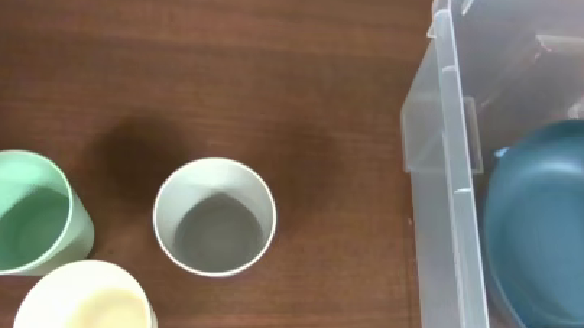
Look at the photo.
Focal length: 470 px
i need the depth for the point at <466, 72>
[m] 0.404 m
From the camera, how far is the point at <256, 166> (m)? 0.403 m
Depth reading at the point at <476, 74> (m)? 0.404 m
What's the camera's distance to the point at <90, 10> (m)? 0.449 m
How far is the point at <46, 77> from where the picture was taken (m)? 0.419 m
